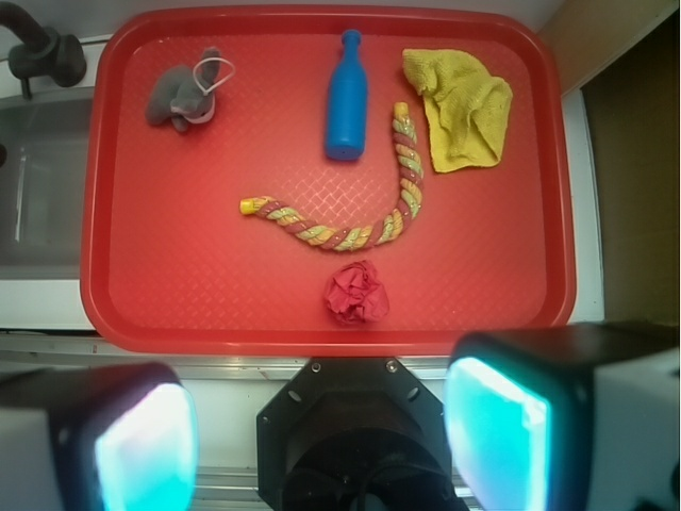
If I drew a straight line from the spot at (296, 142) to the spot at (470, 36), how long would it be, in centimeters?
18.2 centimetres.
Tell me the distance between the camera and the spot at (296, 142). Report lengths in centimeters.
29.3 centimetres.
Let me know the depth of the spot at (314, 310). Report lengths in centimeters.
28.2 centimetres.
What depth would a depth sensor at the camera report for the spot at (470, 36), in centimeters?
29.6 centimetres.
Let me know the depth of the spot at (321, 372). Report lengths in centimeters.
26.7 centimetres.
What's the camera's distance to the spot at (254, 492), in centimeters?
27.9 centimetres.
